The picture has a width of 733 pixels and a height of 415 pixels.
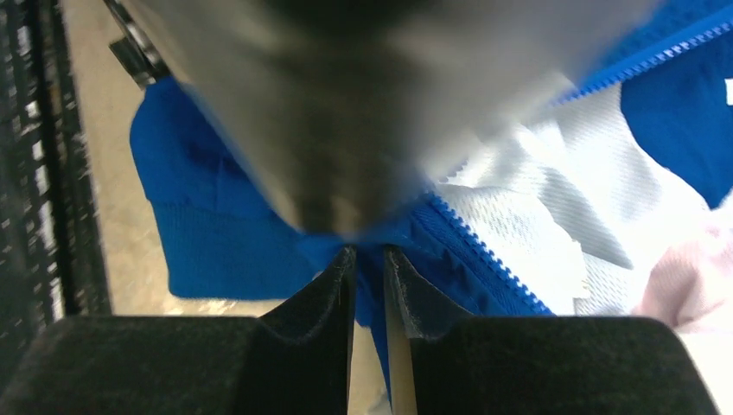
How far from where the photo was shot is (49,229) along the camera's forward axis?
7.36 inches

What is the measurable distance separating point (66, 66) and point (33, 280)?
0.361 ft

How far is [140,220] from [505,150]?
0.597ft

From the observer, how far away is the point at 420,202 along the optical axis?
124 millimetres

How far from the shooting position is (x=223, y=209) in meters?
0.171

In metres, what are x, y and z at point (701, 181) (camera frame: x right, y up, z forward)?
(0.156, 0.015, 0.176)

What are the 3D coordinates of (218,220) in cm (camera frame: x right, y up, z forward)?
(-7.1, -0.3, 17.2)

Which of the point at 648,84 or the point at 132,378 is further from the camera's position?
the point at 648,84

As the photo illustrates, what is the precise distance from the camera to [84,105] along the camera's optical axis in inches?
7.52

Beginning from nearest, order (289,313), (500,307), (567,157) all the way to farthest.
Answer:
(289,313) < (500,307) < (567,157)

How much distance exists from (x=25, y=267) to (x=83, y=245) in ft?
0.089

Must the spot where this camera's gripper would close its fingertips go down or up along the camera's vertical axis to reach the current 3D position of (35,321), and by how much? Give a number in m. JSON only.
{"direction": "down", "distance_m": 0.038}

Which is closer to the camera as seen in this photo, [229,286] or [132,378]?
[132,378]

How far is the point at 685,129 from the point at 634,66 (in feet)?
0.188

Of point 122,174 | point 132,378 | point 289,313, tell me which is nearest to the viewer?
point 132,378

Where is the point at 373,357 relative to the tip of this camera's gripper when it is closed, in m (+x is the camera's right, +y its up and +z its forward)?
(0.002, -0.059, 0.045)

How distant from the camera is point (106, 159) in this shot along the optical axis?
0.191 m

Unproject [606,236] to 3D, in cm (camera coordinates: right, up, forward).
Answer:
(9.8, -0.9, 15.7)

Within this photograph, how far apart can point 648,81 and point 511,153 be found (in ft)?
0.283

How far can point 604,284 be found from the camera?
155 mm

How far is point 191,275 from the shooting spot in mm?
174

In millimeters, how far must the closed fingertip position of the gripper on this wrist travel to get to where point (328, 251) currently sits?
19

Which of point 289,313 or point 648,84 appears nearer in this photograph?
point 289,313

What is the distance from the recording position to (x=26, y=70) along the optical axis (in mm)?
187

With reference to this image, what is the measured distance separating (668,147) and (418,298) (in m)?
0.167

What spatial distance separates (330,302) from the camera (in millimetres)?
88

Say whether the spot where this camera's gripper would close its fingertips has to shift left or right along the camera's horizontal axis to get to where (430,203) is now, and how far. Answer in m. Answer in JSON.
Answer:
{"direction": "right", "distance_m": 0.020}
